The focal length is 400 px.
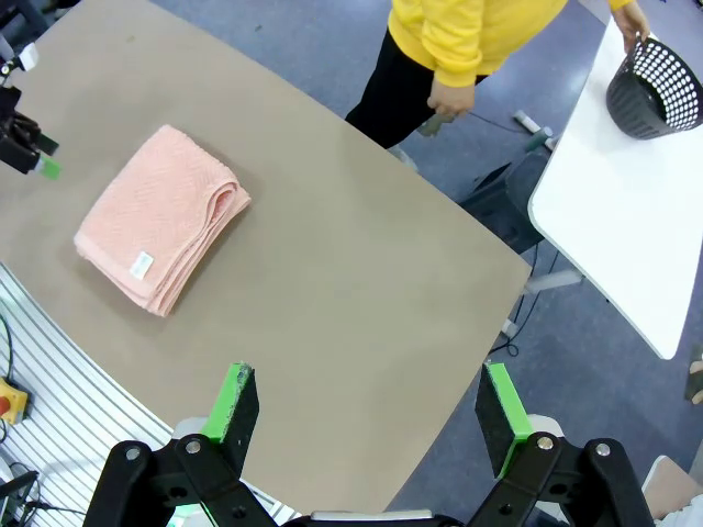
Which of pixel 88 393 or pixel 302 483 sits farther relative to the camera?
pixel 88 393

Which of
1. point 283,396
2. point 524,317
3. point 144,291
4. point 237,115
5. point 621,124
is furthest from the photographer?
point 524,317

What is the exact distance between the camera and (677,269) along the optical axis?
32.41 inches

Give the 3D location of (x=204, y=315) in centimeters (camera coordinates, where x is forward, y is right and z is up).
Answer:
(59.4, -23.2, -7.0)

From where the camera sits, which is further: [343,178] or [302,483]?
[343,178]

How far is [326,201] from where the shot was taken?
0.661 meters

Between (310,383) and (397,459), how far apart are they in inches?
7.74

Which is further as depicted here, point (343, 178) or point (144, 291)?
point (343, 178)

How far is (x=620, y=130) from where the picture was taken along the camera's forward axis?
2.791 ft

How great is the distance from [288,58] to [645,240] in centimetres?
161.7

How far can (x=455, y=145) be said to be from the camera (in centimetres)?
174.8

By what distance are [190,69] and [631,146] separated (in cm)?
108.2

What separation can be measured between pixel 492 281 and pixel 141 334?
611 mm

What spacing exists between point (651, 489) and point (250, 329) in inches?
48.31

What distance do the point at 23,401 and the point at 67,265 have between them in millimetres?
347

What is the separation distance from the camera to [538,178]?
52.34 inches

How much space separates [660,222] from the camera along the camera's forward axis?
2.728 feet

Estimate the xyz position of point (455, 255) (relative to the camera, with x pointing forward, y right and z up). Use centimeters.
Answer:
(68.8, 18.1, 2.8)

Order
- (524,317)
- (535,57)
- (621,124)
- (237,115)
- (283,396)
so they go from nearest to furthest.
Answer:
(283,396), (237,115), (621,124), (524,317), (535,57)

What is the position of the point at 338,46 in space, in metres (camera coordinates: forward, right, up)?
(1.712, -0.067, 1.083)

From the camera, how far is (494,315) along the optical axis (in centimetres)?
68.5

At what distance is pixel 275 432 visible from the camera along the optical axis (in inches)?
23.00

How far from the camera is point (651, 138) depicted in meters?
0.880
